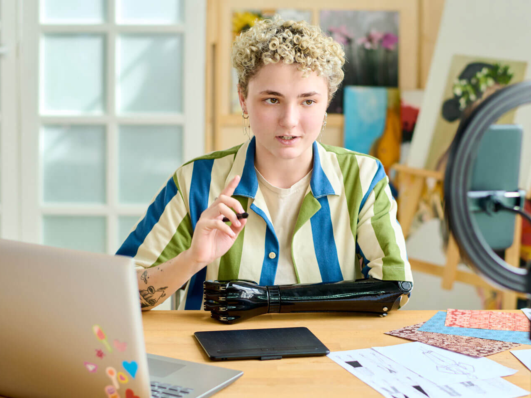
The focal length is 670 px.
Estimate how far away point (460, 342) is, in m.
1.247
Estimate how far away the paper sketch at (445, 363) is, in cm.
113.4
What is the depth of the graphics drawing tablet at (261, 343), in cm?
120.7
